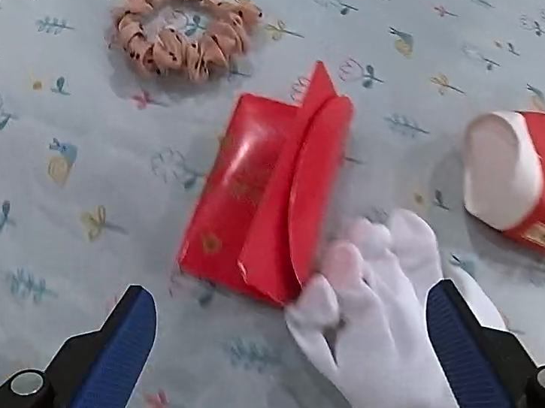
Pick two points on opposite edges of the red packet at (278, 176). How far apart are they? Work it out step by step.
Actual size ≈ 4.8 cm
Endpoints: (218, 155), (329, 195)
Size in pixels = √((329 − 218)² + (195 − 155)²) = 118 px
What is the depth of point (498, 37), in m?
0.283
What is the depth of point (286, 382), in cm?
17.4
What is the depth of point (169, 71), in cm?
21.8
